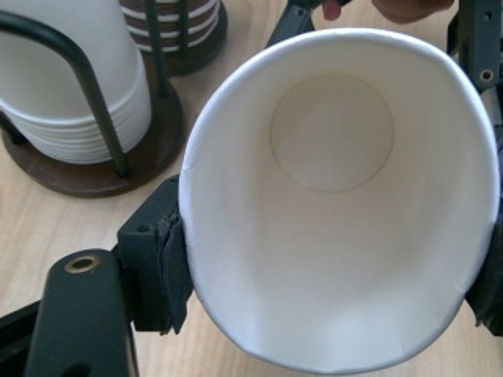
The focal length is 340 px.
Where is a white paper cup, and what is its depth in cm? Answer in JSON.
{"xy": [340, 184], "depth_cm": 12.8}
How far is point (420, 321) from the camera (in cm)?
8.1
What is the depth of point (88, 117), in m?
0.170
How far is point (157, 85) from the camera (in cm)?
22.9
